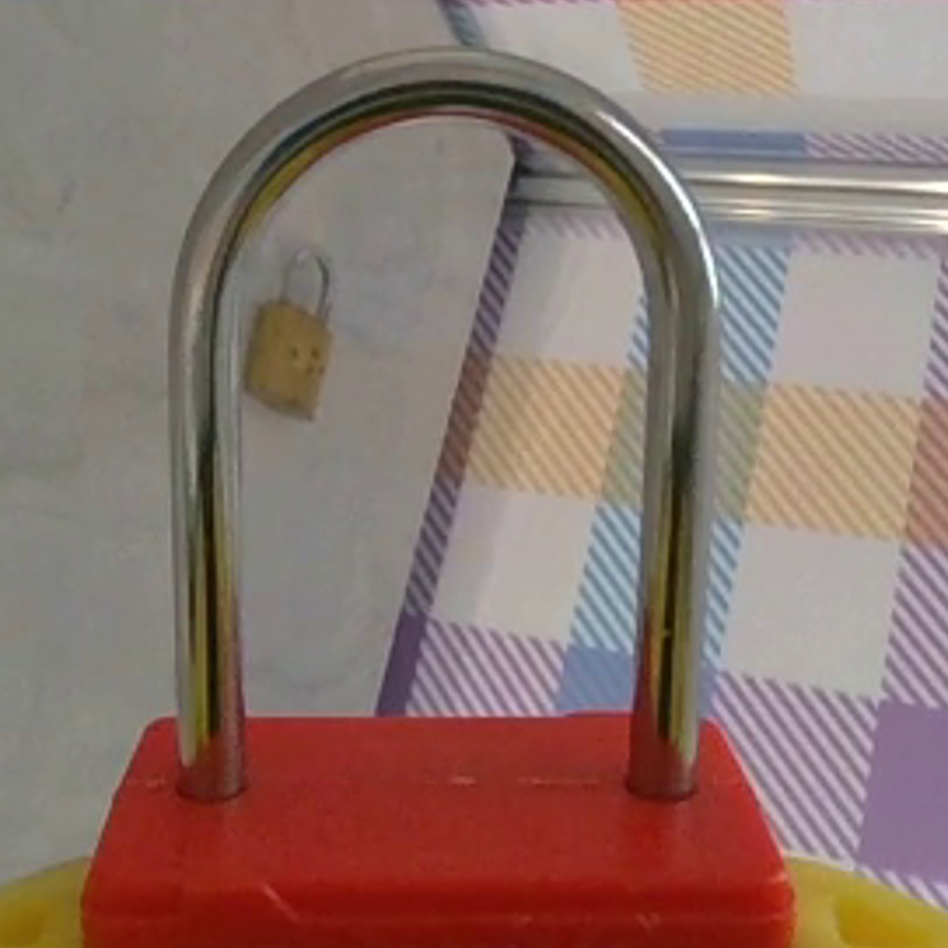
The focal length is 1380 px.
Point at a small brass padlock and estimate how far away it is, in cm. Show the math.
Position in the image: (288, 351)
Edges: (277, 409), (308, 251)
Size in the image = √((308 − 277)² + (409 − 251)²) = 161 px
True size ≈ 7.3 cm
Distance from the camera = focal length × true size / size in the image = 1380 × 7.3 / 161 = 62.6 cm
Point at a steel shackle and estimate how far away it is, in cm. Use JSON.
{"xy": [543, 106], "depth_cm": 8.1}
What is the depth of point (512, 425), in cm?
86.4
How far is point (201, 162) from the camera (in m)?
0.521
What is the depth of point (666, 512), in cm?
8.5
